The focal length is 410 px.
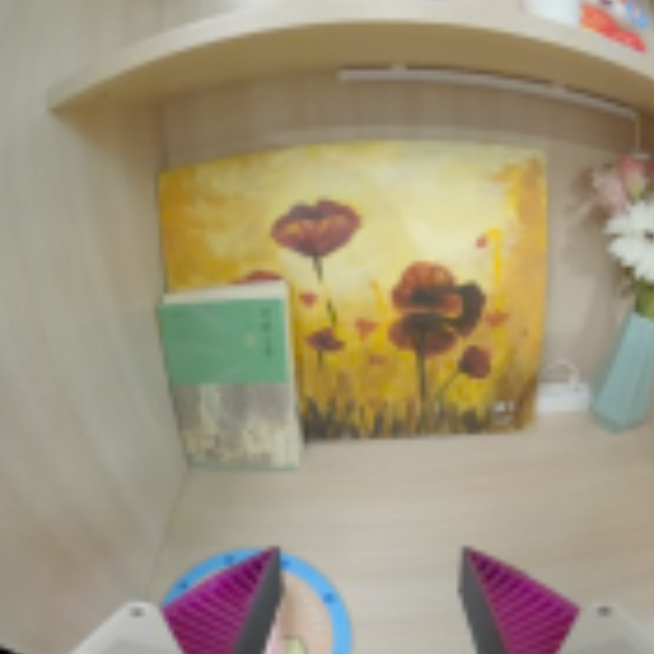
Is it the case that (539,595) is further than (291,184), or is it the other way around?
(291,184)

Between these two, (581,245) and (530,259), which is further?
(581,245)

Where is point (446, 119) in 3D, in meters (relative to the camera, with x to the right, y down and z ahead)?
(0.144, -0.277, 0.465)

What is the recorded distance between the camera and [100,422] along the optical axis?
35.8cm

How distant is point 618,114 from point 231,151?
0.536 metres

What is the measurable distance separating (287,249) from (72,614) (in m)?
0.464

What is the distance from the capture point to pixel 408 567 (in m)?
0.377

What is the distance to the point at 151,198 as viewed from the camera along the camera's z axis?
0.480 m

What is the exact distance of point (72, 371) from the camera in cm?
32.1

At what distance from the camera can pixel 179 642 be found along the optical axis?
0.251ft

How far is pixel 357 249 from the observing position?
0.493 m

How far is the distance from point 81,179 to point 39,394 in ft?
0.678

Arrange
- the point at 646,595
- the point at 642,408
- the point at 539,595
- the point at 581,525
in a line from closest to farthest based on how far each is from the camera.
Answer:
the point at 539,595 → the point at 646,595 → the point at 581,525 → the point at 642,408

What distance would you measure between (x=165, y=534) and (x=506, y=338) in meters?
0.513

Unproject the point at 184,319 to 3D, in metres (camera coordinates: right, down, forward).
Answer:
(-0.179, -0.014, 0.493)

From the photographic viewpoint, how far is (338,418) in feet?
1.819

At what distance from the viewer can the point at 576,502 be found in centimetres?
41.2

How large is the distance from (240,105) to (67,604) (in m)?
0.584

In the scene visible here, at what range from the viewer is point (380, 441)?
1.833ft

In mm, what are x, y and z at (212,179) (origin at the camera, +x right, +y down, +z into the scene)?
(-147, -192, 486)

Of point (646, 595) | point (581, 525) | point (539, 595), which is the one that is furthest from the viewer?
point (581, 525)

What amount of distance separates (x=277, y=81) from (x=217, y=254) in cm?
24.4

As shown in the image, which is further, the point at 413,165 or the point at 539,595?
the point at 413,165
